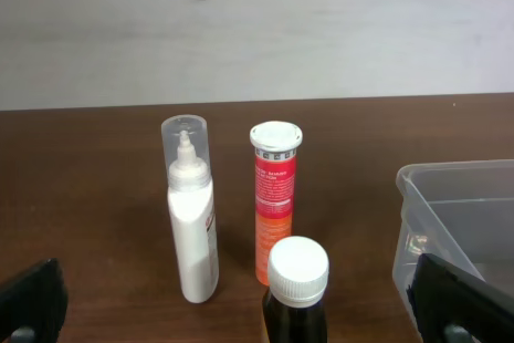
Operator: Were the white bottle located at (190,191) and the dark bottle located at (299,262) swapped, would the camera then see the white bottle located at (190,191) to the right or left of the dark bottle located at (299,262)?
a: right
b: left
Robot: a
Operator: If the dark bottle located at (299,262) is going to bump into the white bottle located at (190,191) by moving sideways, it has to move which way in the picture, right or left?
a: right
b: left
Robot: b
